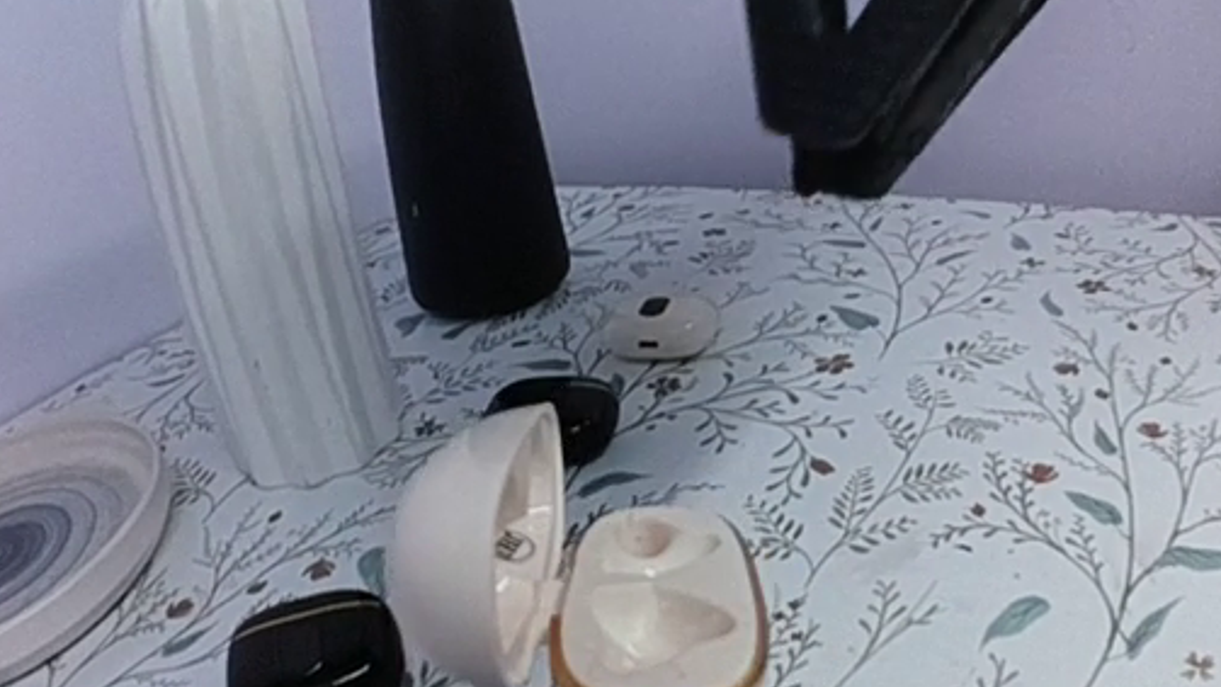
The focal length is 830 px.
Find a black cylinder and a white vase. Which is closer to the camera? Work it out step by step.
Black cylinder: at (481, 231), depth ≈ 44.3 cm
White vase: at (239, 149), depth ≈ 26.6 cm
Comparison: 26.6 < 44.3
Closer: white vase
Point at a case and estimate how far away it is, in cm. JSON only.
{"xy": [654, 622], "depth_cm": 8.6}
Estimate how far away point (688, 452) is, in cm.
31.4
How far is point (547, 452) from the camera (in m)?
0.106
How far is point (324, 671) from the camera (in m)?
0.195
